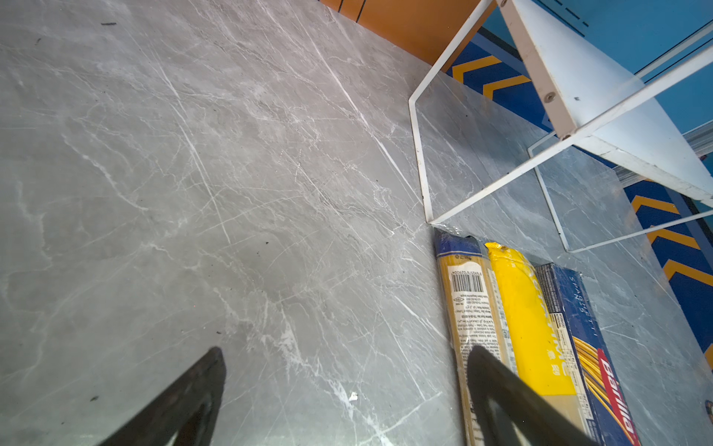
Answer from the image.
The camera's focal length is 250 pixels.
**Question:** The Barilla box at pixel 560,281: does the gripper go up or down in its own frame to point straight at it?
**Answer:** Down.

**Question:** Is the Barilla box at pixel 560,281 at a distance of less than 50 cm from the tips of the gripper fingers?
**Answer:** Yes.

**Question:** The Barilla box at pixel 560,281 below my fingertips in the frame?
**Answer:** No.

